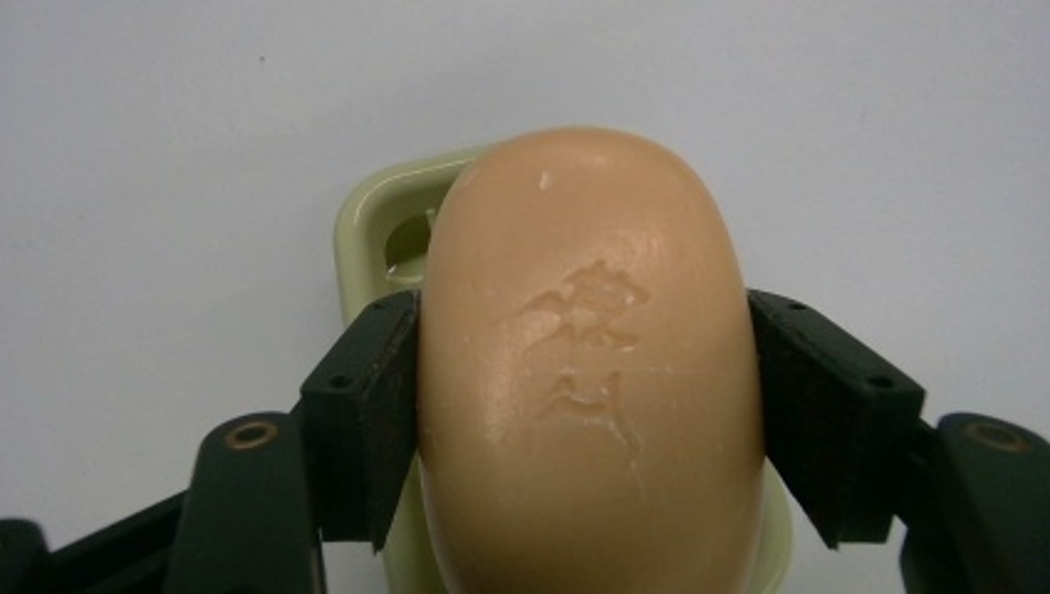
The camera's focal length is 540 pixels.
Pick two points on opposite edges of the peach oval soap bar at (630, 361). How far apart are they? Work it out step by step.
Actual size: about 5.2 cm
Opposite edges: (419, 361), (756, 361)
Apparent size = 756 - 419 = 337 px
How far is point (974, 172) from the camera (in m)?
0.174
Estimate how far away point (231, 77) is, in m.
0.190
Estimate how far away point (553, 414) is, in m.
0.074
